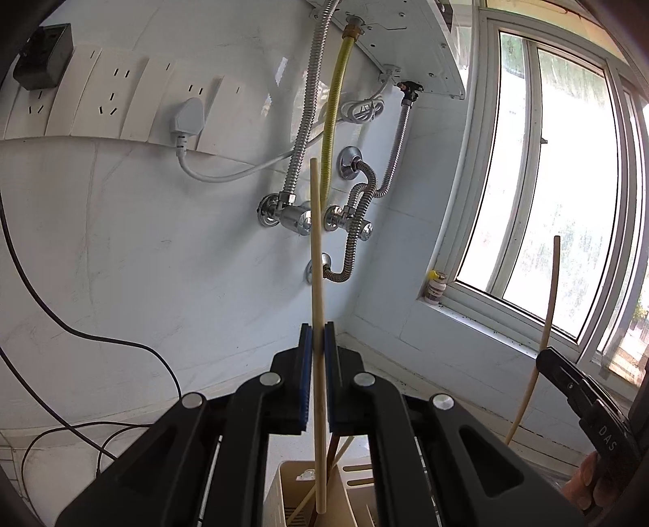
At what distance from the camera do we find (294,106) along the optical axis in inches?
11.10

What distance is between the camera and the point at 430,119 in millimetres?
504

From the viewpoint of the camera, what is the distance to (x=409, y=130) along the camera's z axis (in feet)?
1.777

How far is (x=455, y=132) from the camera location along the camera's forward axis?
47.2 centimetres

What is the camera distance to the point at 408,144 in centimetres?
55.1

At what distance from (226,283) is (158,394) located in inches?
8.46

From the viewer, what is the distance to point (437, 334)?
54.6cm

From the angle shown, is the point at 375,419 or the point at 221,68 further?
the point at 221,68

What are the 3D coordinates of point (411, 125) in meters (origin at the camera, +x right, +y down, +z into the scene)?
(0.237, -0.383, 0.536)

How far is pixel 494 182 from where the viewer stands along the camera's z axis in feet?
1.682

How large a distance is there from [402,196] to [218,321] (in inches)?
19.73

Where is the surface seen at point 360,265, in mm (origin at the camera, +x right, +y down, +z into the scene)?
(98, -17, 610)

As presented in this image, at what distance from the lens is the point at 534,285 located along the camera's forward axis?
19.27 inches

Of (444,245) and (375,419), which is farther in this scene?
(444,245)

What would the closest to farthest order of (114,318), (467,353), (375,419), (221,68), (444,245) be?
(375,419) → (221,68) → (114,318) → (467,353) → (444,245)

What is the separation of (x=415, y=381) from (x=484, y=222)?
1.490ft

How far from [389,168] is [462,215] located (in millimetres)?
275

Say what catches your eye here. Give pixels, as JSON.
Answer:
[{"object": "holder", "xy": [292, 487]}, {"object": "upright chopstick", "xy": [315, 243]}]
